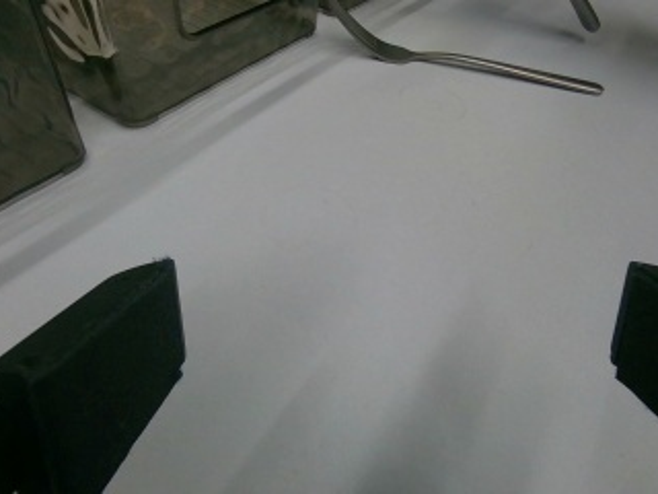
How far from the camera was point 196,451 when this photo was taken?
5.07 inches

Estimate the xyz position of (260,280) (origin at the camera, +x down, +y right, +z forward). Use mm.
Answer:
(13, -25, 168)

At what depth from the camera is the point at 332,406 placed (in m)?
0.141

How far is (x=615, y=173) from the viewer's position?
23.7 centimetres

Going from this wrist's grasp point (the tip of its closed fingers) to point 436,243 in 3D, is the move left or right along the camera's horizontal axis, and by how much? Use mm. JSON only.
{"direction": "right", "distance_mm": 30}

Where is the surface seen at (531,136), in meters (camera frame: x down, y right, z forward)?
(-0.064, 0.117, 0.250)

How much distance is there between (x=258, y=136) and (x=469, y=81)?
0.149m

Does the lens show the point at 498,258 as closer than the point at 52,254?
No

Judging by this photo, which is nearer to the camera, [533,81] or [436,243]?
[436,243]

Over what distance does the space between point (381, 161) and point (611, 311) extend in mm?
122

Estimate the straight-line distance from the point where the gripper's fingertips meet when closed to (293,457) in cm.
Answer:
6.3

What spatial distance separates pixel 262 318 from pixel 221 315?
1.4 cm

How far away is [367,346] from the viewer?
0.509 ft

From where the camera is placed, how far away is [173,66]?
0.689 ft

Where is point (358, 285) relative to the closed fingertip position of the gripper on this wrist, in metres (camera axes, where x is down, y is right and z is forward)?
(0.007, -0.005, 0.059)

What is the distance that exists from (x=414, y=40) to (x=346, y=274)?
0.695ft

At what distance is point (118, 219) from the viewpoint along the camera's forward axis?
0.180 metres

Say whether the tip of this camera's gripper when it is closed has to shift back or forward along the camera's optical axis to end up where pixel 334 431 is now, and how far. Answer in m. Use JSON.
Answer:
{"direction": "forward", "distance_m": 0.023}

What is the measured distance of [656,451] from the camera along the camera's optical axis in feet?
0.462

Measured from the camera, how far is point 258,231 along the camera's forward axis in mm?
184

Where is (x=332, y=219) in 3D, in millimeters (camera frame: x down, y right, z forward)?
(-12, 2, 192)

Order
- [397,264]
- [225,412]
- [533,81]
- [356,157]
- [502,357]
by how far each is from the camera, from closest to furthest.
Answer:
[225,412]
[502,357]
[397,264]
[356,157]
[533,81]

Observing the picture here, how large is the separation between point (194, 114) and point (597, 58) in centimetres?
30.1

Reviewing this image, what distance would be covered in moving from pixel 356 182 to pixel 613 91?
0.220 m

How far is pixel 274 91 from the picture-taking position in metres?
0.247

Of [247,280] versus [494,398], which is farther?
[247,280]

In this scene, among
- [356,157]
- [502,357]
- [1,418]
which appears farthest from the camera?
[356,157]
